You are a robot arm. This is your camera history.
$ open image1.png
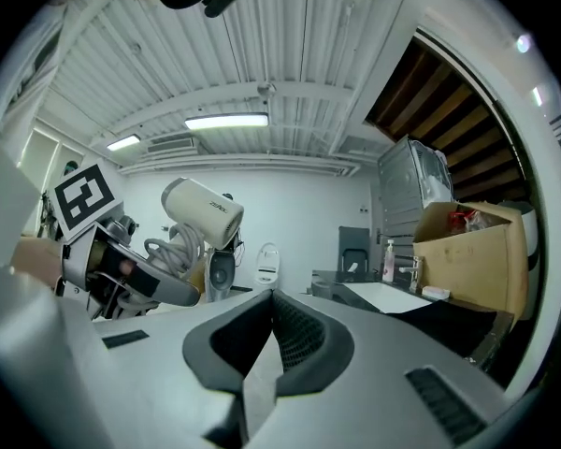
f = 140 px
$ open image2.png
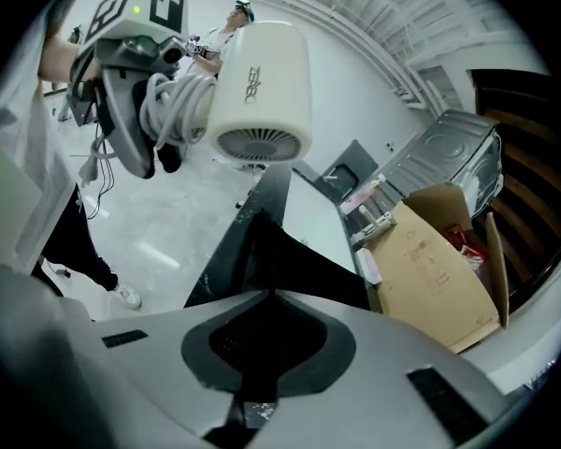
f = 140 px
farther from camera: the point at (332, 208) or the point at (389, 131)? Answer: point at (389, 131)
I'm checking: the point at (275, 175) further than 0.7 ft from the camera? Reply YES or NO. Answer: YES
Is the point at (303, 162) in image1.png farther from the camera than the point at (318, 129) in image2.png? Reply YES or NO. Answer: YES
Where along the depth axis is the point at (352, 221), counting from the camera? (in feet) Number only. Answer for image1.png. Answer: 9
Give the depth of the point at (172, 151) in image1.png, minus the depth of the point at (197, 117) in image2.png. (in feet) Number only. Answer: 7
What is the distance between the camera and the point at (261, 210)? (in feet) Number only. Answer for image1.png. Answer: 9
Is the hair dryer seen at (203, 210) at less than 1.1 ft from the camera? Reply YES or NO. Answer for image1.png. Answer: YES
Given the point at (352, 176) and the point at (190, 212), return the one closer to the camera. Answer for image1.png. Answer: point at (190, 212)
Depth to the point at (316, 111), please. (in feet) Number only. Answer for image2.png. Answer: 6
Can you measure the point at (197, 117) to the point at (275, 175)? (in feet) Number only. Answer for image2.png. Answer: 1
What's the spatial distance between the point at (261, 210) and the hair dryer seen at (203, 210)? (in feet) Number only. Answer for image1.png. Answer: 8
